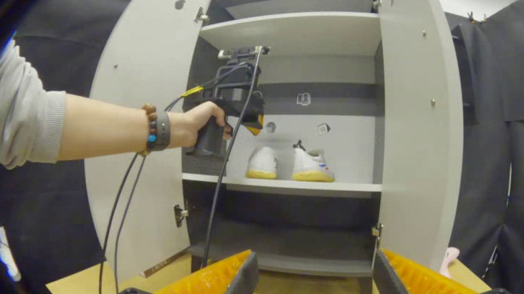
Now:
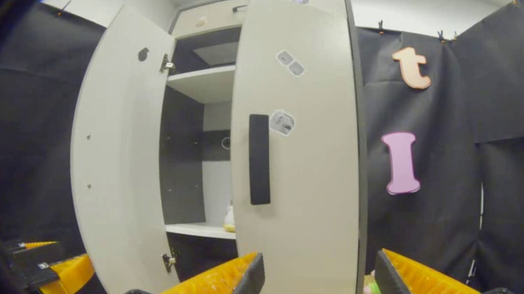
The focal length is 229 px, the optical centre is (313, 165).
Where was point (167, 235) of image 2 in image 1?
[183, 185]
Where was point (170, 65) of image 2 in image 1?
[204, 17]
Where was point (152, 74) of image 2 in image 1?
[186, 23]
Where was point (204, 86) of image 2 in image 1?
[237, 38]
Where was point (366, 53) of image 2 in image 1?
hidden
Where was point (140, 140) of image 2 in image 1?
[167, 81]
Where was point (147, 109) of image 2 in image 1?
[177, 53]
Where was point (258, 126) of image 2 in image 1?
moved
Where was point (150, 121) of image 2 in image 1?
[179, 65]
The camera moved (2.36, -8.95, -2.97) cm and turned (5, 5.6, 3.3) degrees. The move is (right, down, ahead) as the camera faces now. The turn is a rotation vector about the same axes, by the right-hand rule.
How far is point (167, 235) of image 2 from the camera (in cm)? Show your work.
In image 1: (183, 185)
Lens distortion: too large to triangulate
Depth by eye ≈ 46.4 cm
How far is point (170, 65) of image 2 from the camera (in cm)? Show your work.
In image 1: (204, 17)
Lens distortion: too large to triangulate
Depth by eye ≈ 46.6 cm
